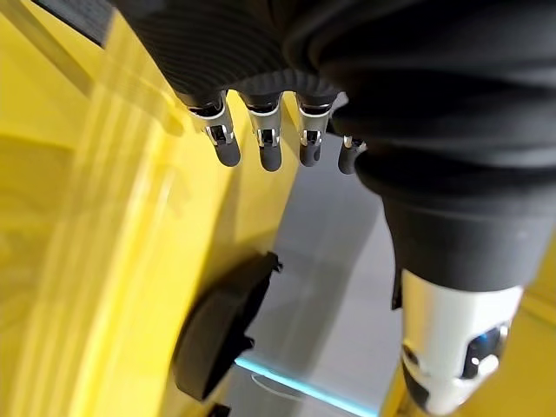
| closer one (the surface at (86, 282), the surface at (238, 215)) | the surface at (86, 282) |
| more distant: the surface at (96, 213) or the surface at (411, 356) | the surface at (96, 213) |
| the surface at (18, 261) distance from the surface at (411, 356) | 21.6 in |
| extra depth of the surface at (257, 356) over the surface at (270, 261) | 16.6 in |
| viewer distance to the surface at (18, 261) | 16.1 in |
